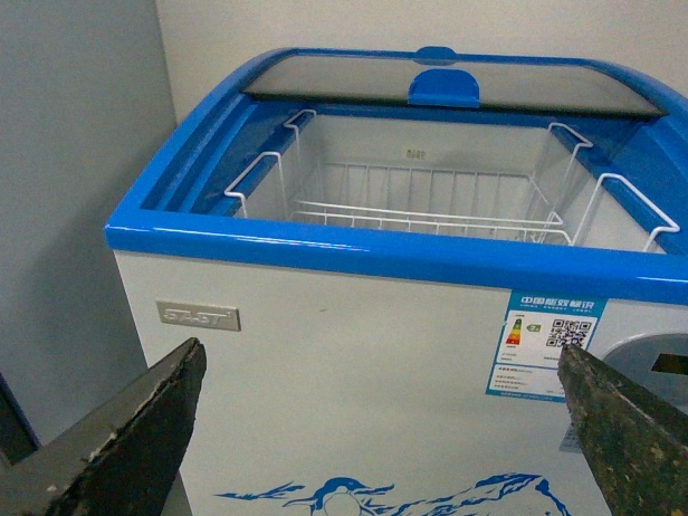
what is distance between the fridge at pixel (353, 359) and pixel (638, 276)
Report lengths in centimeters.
21.2 centimeters
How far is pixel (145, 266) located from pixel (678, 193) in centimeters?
48.0 centimeters
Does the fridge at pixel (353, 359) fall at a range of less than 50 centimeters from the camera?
yes
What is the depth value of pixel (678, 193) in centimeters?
41.6 centimeters
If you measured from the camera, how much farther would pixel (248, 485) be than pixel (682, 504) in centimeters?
42.3 centimeters
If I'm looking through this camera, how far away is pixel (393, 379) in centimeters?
37.1 centimeters
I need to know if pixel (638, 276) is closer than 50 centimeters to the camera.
yes
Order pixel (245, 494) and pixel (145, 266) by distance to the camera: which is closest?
pixel (145, 266)
